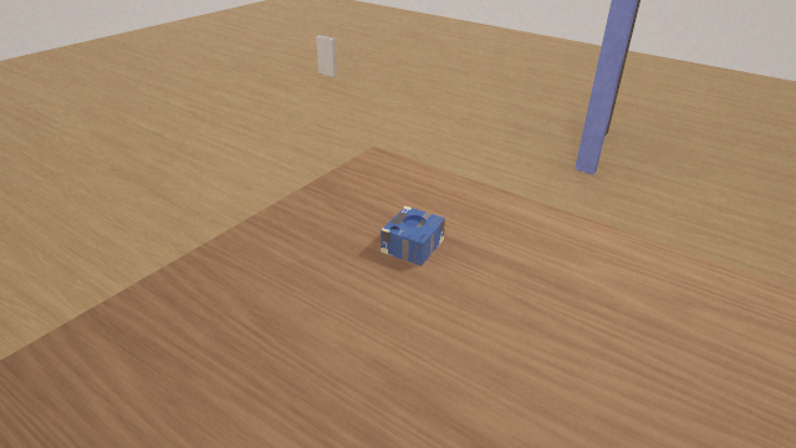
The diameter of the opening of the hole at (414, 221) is 0.03 m.
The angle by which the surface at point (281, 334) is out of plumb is 90°.
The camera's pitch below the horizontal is 34°.
